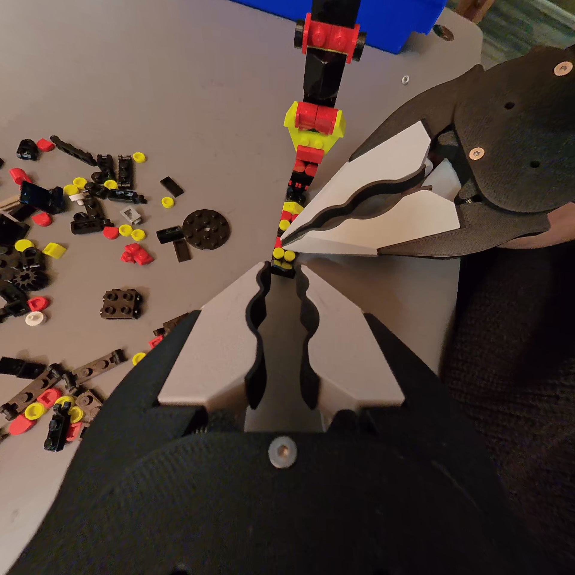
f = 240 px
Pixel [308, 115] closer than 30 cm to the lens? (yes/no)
Yes.

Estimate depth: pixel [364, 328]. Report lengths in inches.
That's 3.4 in.

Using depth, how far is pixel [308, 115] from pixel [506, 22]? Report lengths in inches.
Approximately 145.6 in.

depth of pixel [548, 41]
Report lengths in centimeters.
Roughly 226.6 cm.

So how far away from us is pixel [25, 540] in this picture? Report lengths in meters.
Maybe 0.109 m.

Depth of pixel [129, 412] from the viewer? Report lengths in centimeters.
I'd estimate 6.1 cm.

